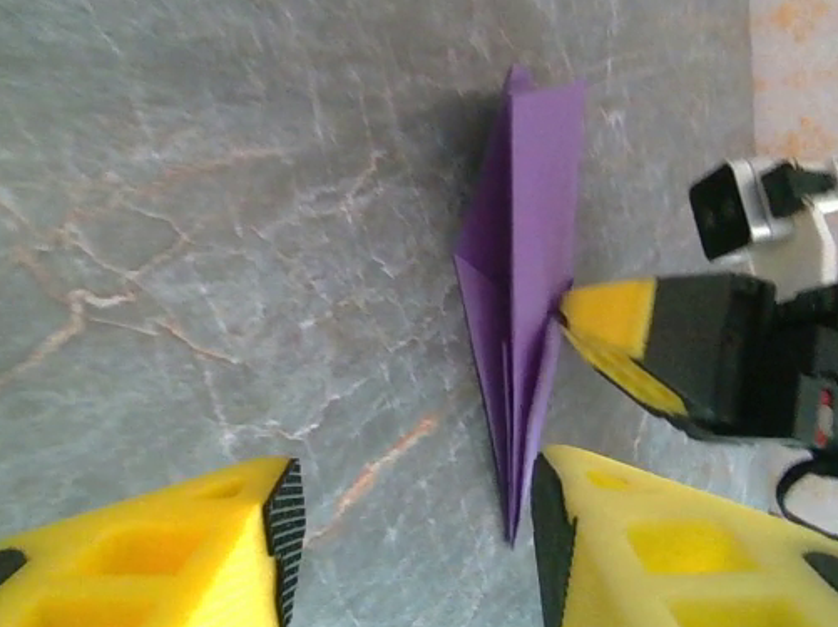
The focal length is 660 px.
Estimate the physical length of the paper from the picture. No need to be exact.
171 millimetres
Please report the distance between the lens and the paper. No need to be exact.
252 millimetres
